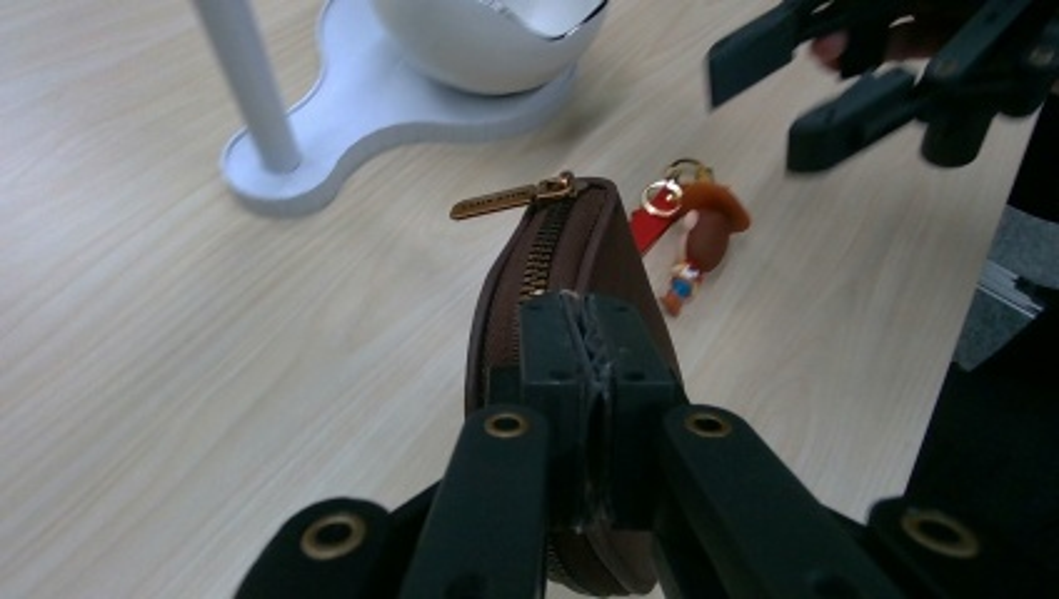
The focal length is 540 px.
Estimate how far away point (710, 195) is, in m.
0.28
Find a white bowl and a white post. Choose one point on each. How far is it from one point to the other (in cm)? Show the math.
White bowl: pixel (490, 46), depth: about 26.4 cm
White post: pixel (263, 118), depth: about 25.0 cm
Gap across the image: about 11.2 cm
Depth gap = 26.4 - 25.0 = 1.4 cm
Total distance = sqrt(gap across the image^2 + depth gap^2) = sqrt(11.2^2 + 1.4^2) = 11.3 cm
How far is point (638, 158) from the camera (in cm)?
33.5
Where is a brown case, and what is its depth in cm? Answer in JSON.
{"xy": [570, 253], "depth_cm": 13.1}
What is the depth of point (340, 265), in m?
0.27
